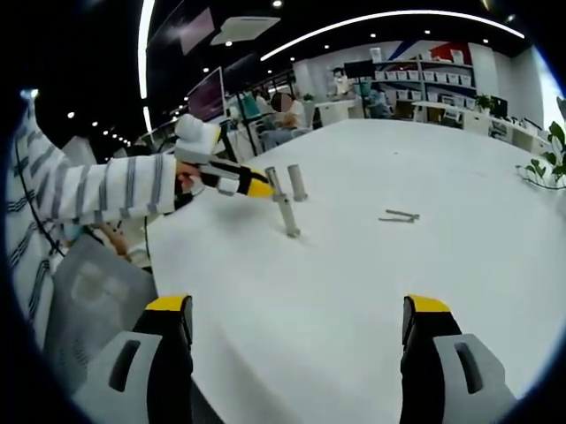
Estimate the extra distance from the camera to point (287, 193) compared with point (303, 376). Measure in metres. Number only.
0.259
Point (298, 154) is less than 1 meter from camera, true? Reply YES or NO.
YES
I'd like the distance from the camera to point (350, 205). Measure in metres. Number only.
0.287
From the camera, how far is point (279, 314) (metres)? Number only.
0.167
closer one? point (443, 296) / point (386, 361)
point (386, 361)
